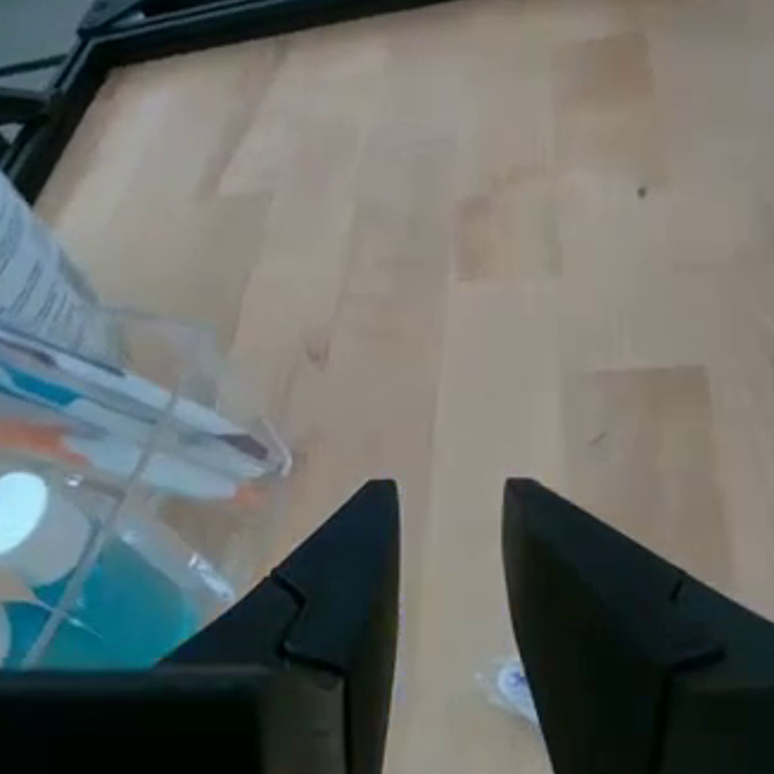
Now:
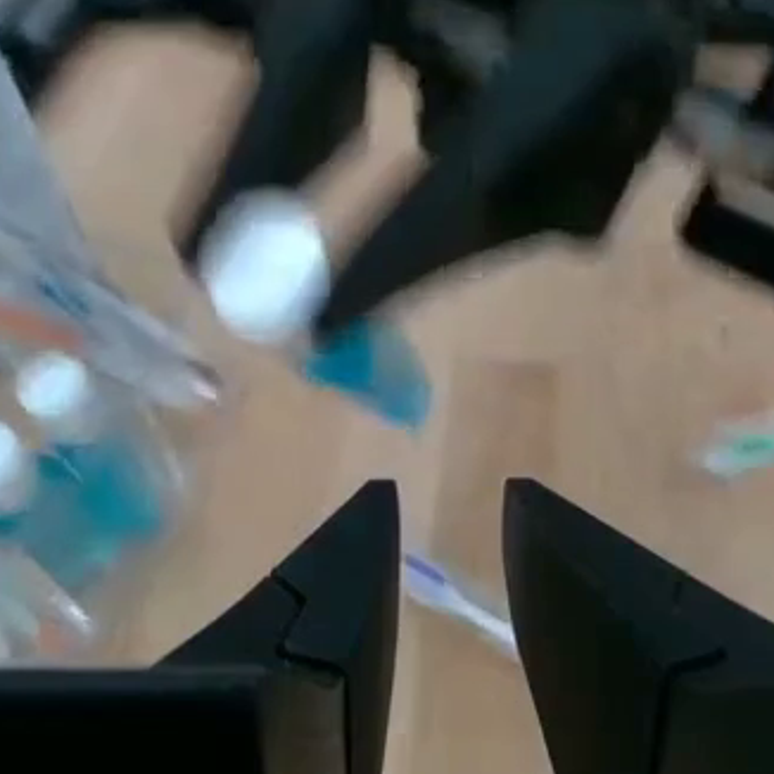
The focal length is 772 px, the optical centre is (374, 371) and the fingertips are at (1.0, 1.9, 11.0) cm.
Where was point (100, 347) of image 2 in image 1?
[90, 440]
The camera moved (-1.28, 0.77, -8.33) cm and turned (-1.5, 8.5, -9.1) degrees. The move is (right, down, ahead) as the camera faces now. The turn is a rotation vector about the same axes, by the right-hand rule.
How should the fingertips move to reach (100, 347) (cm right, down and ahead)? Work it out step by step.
Match in image 1: (90, 440)
Lens distortion: small
With the camera's turn undone = (90, 440) rotated by (1.5, -8.5, 9.1) degrees = (-54, 365)
Parallax in x = -54 - 100 = -154 px
Pixels from centre = -54 - 374 = -428 px
Depth = (focal length * move right - pixels from centre * move ahead) / parallax = (772 * (-1.28) - (-428) * (-8.33)) / (-154) = (-988.16 - 3565.24) / (-154) = -4553.4 / (-154) = 29.6 cm
Right of the camera = (x - centre x) * depth / focal length = (100 - 374) * 29.6 / 772 = -10.5 cm
Down from the camera = (y - centre y) * depth / focal length = (347 - 371) * 29.6 / 772 = -0.9 cm
From the fingertips = (right, down, depth) - fingertips = (-10.5, -0.9, 29.6) - (1.0, 1.9, 11.0) = (-11.5, -2.8, 18.6) cm
Would closing now pinch that exact spot? no
